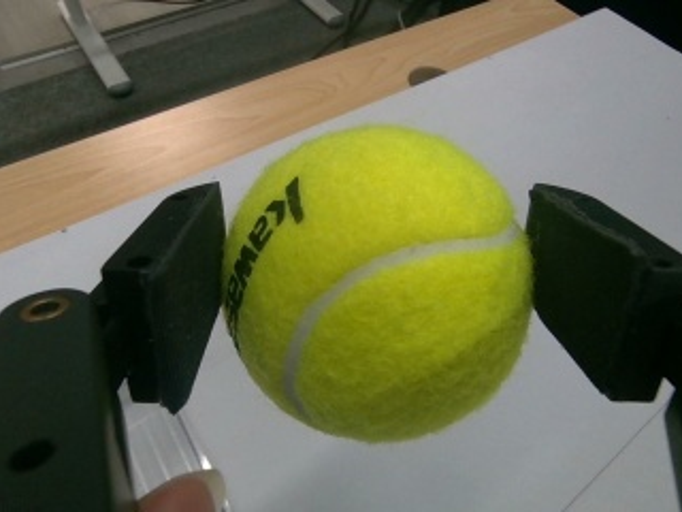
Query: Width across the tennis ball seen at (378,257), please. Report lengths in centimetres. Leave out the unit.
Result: 5.4
